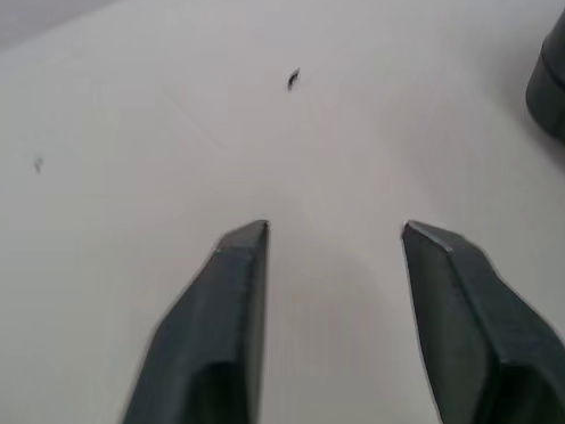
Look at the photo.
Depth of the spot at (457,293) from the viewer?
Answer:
About 6.9 centimetres.
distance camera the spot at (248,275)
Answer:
About 7.1 centimetres.
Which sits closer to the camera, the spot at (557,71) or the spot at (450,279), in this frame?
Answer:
The spot at (450,279).
